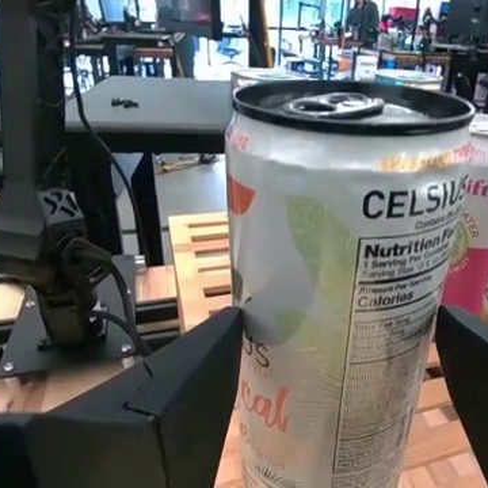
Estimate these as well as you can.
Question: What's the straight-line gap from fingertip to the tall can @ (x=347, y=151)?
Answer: About 4.6 centimeters from the tall can @ (x=347, y=151).

